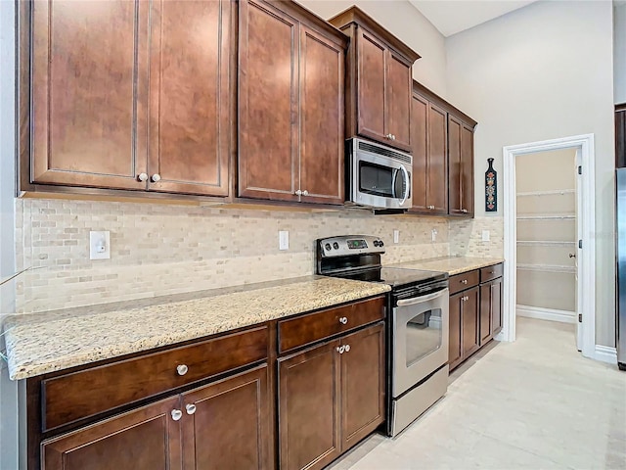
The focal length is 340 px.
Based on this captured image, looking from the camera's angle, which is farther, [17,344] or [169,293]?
[169,293]

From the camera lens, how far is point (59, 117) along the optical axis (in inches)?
45.3

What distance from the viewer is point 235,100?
1.63 m

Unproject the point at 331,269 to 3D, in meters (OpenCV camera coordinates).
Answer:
(0.13, 0.26, 2.54)

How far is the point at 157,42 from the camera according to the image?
1372 millimetres

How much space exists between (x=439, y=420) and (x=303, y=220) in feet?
5.35

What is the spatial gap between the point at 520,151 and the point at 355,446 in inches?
140

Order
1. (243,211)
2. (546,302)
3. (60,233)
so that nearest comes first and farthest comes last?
(60,233), (243,211), (546,302)

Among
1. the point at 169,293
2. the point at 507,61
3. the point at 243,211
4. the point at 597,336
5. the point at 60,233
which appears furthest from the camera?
the point at 507,61

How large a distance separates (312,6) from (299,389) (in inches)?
101

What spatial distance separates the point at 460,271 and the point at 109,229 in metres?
2.62

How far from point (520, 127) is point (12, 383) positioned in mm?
4685

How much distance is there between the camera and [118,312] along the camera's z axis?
1.38 m

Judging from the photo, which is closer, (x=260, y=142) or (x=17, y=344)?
(x=17, y=344)

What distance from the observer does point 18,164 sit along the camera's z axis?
1.09 meters

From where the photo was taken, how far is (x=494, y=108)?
407 cm

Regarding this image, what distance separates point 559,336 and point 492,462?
9.70 feet

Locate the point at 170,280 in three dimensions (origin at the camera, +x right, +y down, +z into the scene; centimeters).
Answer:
(-71, 23, 172)

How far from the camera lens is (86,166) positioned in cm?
121

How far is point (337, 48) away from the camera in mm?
2168

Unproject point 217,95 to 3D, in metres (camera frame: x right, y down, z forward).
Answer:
(-0.43, -0.63, 1.56)

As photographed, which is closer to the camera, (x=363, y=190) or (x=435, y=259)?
(x=363, y=190)

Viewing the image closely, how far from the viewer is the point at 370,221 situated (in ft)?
9.97
